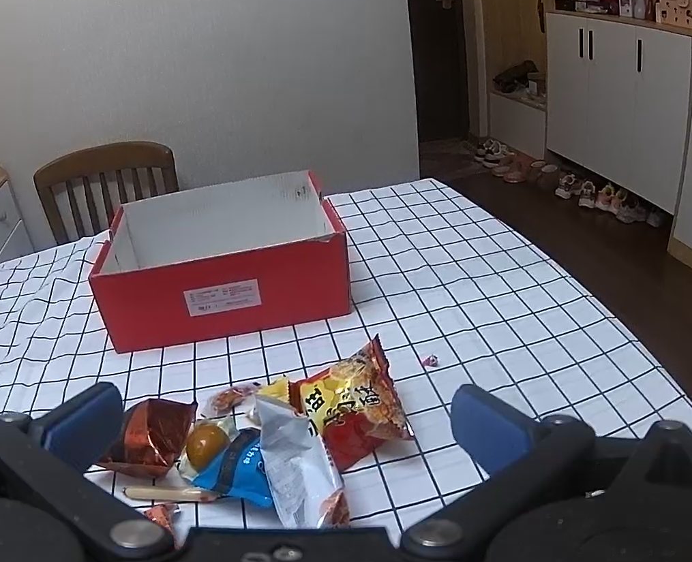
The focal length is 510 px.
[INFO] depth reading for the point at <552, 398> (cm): 44.2
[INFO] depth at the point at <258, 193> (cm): 69.7
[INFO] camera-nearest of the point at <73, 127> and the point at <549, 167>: point at <73, 127>
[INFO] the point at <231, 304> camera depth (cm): 53.8
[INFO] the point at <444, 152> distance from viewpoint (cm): 322.8
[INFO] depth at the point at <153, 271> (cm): 49.2
